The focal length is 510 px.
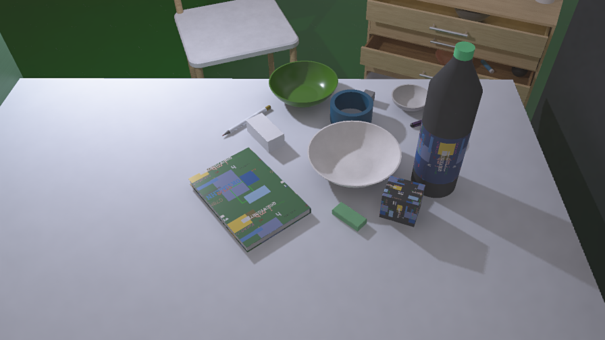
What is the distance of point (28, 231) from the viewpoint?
954 mm

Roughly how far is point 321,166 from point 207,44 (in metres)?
1.148

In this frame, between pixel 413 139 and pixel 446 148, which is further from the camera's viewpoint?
pixel 413 139

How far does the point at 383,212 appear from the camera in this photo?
942 mm

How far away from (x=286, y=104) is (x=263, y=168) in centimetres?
23.0

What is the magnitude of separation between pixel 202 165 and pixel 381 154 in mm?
374

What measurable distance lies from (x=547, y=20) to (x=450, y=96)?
139.9cm

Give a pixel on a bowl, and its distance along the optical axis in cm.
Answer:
[303, 83], 124.2 cm

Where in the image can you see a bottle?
(447, 123)

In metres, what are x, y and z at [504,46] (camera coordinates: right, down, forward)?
(0.784, -0.480, 1.979)

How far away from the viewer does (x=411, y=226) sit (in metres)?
0.939

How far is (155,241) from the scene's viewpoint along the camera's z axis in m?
0.932

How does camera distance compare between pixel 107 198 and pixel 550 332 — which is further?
pixel 107 198

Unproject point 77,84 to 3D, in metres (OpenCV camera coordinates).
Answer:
(-0.561, -0.213, 1.270)

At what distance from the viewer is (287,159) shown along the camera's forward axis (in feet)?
3.508

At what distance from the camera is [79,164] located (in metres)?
1.075

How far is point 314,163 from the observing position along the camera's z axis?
1.021 m

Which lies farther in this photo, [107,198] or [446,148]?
[107,198]

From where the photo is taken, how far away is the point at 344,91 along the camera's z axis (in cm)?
114.7
